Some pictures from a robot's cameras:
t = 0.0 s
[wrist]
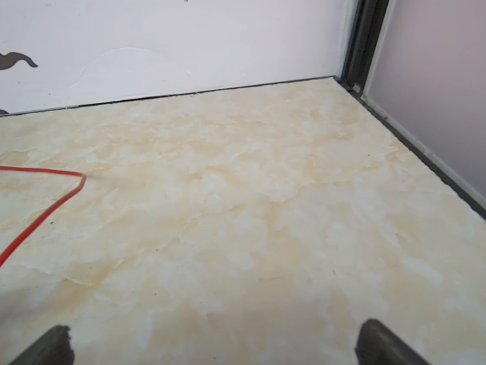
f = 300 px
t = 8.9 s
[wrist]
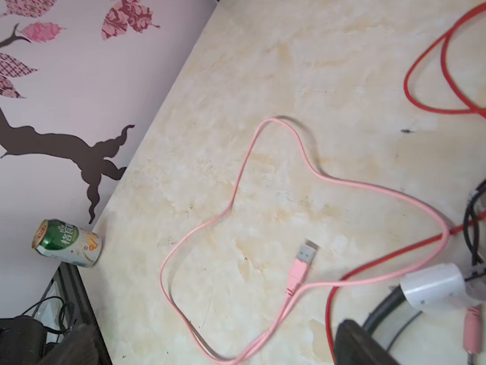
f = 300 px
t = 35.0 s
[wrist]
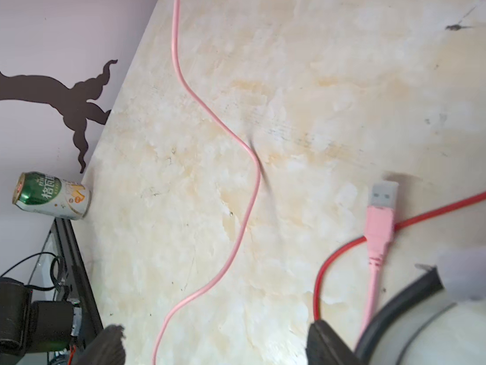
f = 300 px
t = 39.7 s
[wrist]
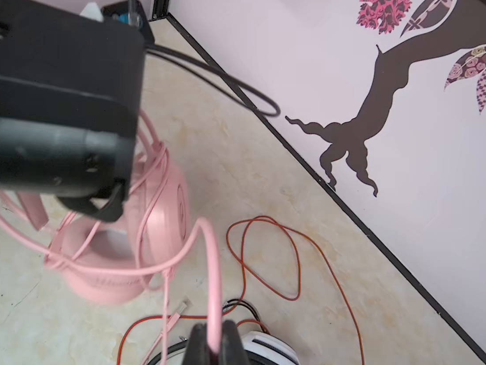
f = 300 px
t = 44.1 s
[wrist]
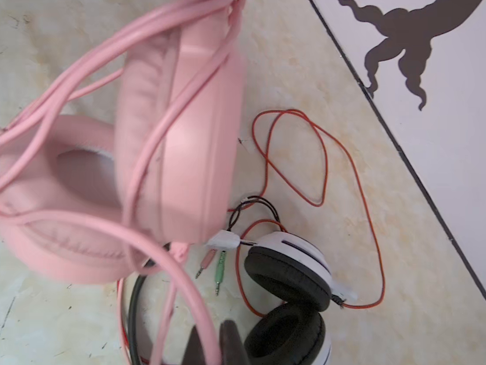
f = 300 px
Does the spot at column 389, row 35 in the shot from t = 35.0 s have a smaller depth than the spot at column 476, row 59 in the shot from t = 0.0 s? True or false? True
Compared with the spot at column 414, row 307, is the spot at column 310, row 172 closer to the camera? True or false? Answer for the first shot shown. False
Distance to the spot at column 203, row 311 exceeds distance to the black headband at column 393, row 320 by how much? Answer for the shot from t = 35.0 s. 13.3 centimetres
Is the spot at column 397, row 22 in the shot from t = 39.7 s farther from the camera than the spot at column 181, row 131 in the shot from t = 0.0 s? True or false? True
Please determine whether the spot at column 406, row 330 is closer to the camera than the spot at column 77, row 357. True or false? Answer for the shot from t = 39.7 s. False
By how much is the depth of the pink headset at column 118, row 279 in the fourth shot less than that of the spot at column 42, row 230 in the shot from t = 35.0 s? 38.3 centimetres
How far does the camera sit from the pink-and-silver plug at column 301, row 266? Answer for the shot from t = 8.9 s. 30.6 centimetres
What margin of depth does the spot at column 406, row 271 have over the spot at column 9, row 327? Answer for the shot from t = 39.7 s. 32.3 centimetres
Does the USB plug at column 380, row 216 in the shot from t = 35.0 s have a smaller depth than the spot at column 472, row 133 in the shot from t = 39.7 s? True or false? True
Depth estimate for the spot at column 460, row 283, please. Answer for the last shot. 59.6 centimetres
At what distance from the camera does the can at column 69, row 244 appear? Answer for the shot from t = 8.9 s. 52.7 centimetres
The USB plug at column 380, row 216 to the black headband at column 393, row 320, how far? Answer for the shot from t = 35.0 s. 6.2 centimetres
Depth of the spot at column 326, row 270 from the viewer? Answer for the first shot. 22.7 centimetres
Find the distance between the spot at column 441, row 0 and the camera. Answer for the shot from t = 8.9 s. 32.7 centimetres
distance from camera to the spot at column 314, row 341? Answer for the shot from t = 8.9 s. 27.2 centimetres
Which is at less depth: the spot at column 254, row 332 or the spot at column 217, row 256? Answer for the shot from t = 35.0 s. The spot at column 254, row 332
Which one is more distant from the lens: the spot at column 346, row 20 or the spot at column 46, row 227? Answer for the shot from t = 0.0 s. The spot at column 346, row 20
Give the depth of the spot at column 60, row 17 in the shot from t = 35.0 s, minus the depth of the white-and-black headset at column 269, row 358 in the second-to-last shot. 15.7 centimetres
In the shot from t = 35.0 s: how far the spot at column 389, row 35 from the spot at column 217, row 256 22.0 centimetres
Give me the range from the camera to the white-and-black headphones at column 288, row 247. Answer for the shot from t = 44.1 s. 32.5 centimetres
